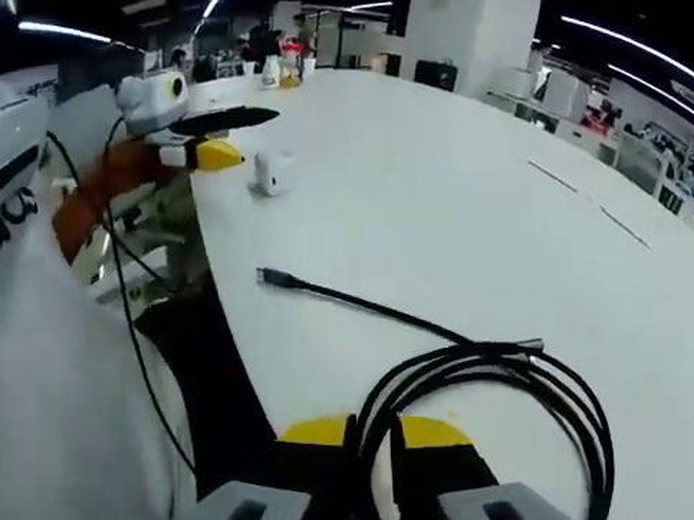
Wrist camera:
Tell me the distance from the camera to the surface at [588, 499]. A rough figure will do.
Approx. 3 in.
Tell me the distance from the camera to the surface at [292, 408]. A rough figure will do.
Approx. 5 in.
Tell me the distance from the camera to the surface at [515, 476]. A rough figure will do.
Approx. 4 in.
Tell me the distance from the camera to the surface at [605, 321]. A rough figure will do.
Approx. 8 in.
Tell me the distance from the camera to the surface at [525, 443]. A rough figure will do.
Approx. 5 in.
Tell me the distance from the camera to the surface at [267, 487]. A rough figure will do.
Approx. 2 in.
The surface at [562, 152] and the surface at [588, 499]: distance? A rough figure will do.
Approx. 35 in.
